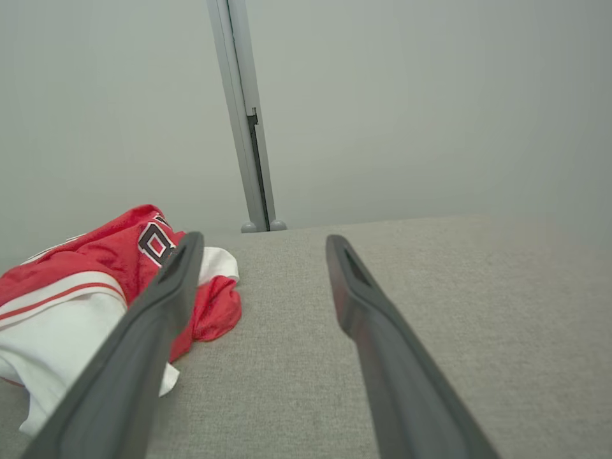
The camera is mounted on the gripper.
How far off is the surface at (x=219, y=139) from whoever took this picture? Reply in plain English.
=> The camera sees the surface at (x=219, y=139) at a depth of 65 cm.
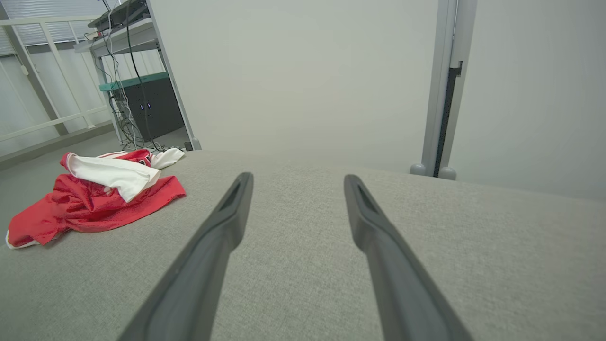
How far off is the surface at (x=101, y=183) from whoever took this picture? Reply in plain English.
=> The camera sees the surface at (x=101, y=183) at a depth of 35 cm.
